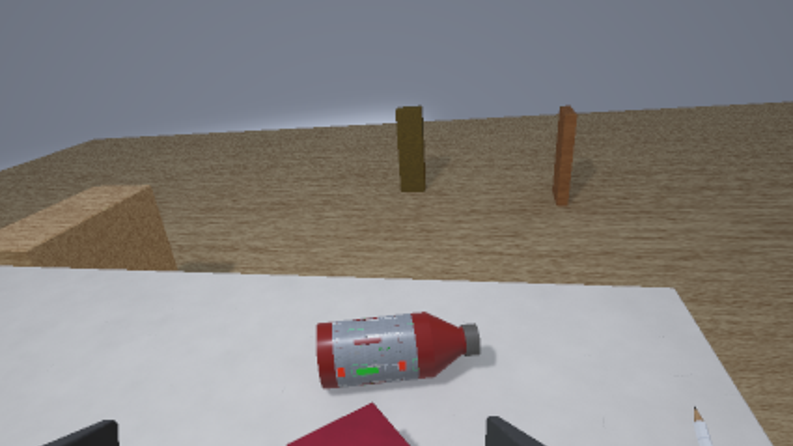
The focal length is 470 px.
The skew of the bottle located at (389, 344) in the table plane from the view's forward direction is 86°.
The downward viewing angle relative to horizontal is 23°.
